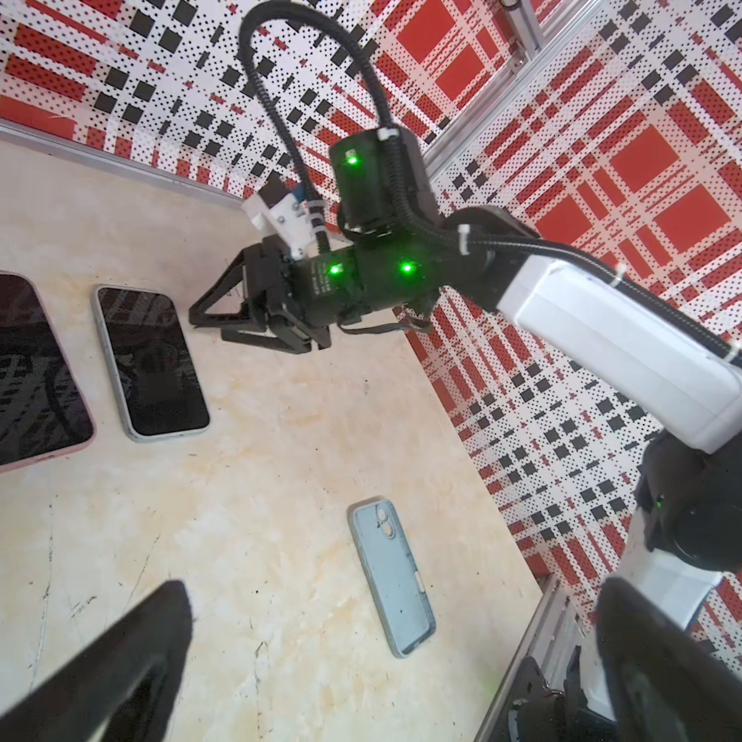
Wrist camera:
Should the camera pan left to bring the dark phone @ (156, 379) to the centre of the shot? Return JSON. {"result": "yes"}
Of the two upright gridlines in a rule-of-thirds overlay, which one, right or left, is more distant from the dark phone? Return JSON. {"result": "right"}
